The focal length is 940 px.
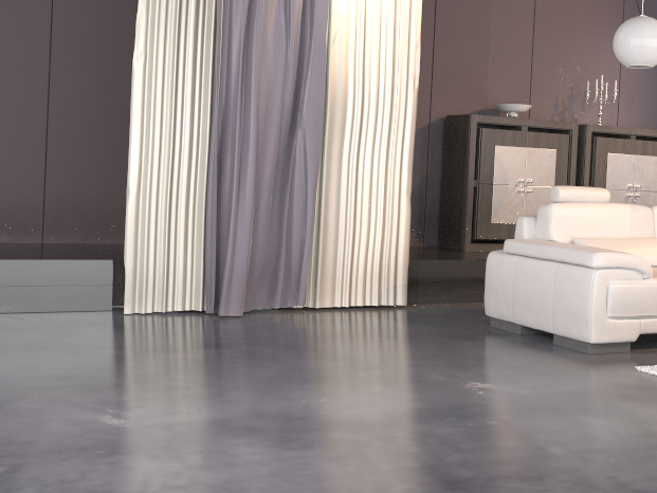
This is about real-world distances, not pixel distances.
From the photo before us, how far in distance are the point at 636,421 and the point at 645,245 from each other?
2314mm

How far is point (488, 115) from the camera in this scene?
7306 mm

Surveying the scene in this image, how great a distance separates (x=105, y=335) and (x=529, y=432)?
90.9 inches

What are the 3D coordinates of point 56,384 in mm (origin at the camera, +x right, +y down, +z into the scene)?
(-1052, 532, 3667)

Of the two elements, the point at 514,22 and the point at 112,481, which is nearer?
the point at 112,481

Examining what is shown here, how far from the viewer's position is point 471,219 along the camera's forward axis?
732 cm

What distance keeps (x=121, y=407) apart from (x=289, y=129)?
8.81ft

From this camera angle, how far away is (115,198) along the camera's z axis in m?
6.47

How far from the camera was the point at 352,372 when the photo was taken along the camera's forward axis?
4.14m

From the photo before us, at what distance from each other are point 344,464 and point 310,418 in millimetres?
521

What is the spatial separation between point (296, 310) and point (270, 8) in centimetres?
185

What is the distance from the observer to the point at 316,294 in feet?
19.4

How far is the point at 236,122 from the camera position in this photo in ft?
17.7

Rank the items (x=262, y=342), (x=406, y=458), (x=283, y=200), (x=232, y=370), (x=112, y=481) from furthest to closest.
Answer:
1. (x=283, y=200)
2. (x=262, y=342)
3. (x=232, y=370)
4. (x=406, y=458)
5. (x=112, y=481)

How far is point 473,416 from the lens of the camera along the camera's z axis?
137 inches

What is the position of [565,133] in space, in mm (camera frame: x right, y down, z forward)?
(1976, -940, 7768)

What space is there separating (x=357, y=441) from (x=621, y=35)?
3233 millimetres

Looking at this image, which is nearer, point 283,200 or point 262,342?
point 262,342

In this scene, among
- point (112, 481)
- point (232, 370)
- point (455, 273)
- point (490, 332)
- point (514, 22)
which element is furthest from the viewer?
point (514, 22)

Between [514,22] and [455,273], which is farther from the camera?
[514,22]

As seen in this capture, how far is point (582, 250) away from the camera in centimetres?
489

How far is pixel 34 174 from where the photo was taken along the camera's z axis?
245 inches

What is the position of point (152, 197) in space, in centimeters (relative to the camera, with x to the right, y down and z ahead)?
(-101, -28, 540)
